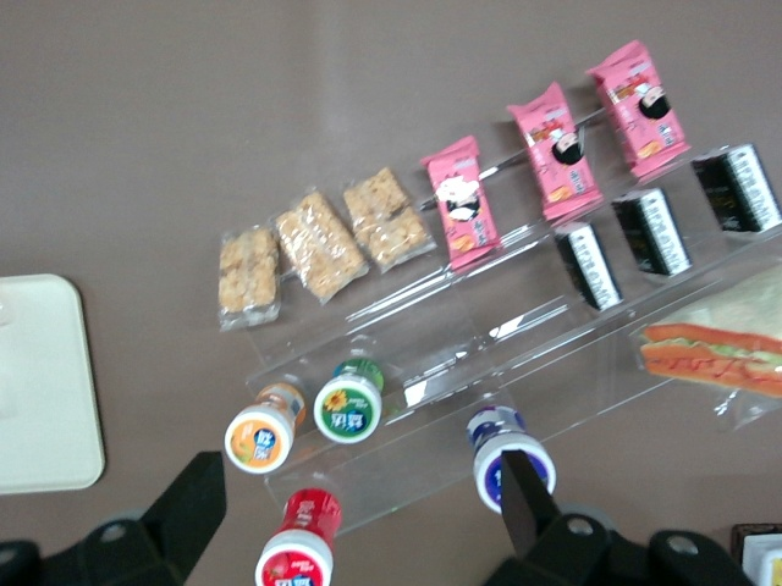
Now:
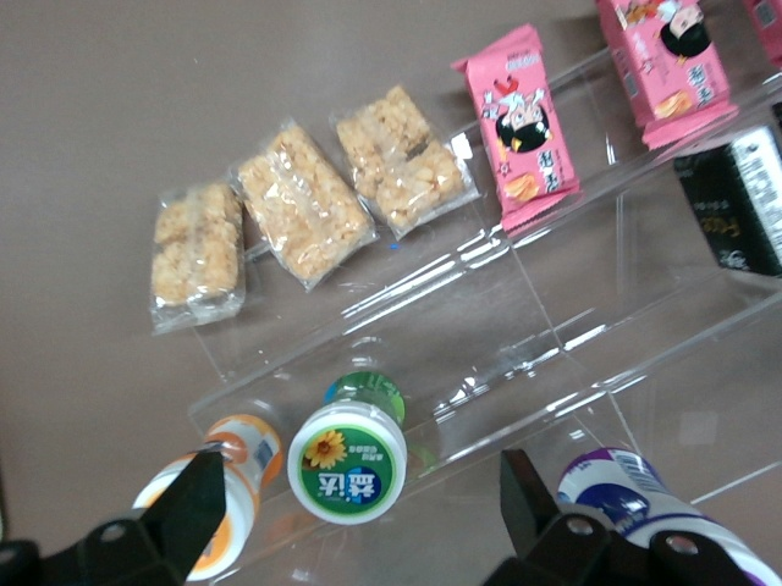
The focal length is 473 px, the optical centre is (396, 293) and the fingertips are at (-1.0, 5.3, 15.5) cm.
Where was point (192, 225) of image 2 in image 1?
[245, 258]
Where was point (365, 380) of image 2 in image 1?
[359, 363]
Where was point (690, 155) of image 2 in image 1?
[557, 234]
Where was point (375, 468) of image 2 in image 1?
[363, 411]
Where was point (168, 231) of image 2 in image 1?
[228, 261]
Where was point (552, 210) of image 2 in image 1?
[483, 257]
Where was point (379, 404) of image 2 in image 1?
[366, 377]
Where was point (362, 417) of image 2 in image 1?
[357, 383]
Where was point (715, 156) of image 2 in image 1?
[565, 239]
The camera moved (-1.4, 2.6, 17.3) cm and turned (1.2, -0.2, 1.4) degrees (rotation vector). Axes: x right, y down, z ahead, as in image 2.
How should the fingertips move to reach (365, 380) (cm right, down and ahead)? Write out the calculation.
Same point in image 1: (359, 363)
Lens distortion: small
Corrected for the turn = (359, 363) rotated by (-1.2, 0.2, -1.4) degrees = (362, 374)
Disparity in y = 374 - 380 = -6 px, too small to triangulate
Estimated depth ~ 28.2 cm
Right of the camera = (x - centre x) * depth / focal length = (365 - 396) * 28.2 / 473 = -1.8 cm
Down from the camera = (y - centre y) * depth / focal length = (380 - 293) * 28.2 / 473 = 5.2 cm
Offset = (right, down, depth) - fingertips = (-1.8, 5.2, 28.2) - (-1.0, 5.3, 15.5) = (-0.8, -0.1, 12.7) cm
If I closed now, would that point be between the fingertips? no
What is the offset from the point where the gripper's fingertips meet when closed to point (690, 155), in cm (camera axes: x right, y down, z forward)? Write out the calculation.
Same point in image 1: (557, 234)
Lens distortion: small
Corrected for the turn = (557, 234) rotated by (-1.2, 0.2, -1.4) degrees = (557, 240)
Disparity in x = 557 - 690 = -133 px
Pixels from centre = 557 - 396 = 161 px
Depth = (focal length * move right - pixels from centre * move ahead) / disparity = (473 * (-1.4) - 161 * 17.3) / (-133) = (-662.2 - 2785.3) / (-133) = -3447.5 / (-133) = 25.9 cm
Right of the camera ~ 16.4 cm
Down from the camera ~ -7.7 cm
Offset = (right, down, depth) - fingertips = (16.4, -7.7, 25.9) - (-1.0, 5.3, 15.5) = (17.4, -13.0, 10.4) cm
If I closed now, would that point be between the fingertips? no
